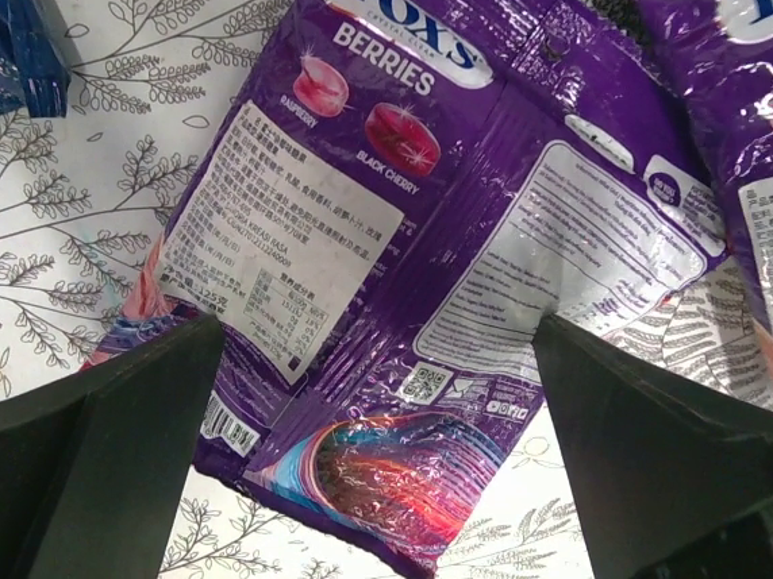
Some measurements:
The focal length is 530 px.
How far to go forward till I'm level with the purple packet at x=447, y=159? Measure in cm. 1.4 cm
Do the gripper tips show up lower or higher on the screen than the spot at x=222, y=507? higher
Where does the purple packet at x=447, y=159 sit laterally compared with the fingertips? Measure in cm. right by 1.7 cm
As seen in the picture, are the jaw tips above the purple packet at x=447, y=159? no
